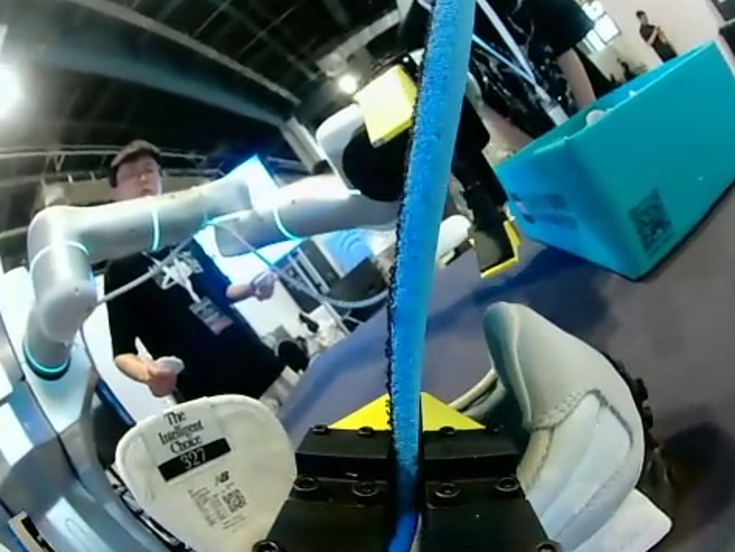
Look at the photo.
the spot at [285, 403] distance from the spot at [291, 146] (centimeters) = 671.3
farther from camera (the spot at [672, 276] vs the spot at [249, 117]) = spot at [249, 117]
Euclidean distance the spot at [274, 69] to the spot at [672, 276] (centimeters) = 678.6
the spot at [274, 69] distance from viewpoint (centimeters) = 525.1
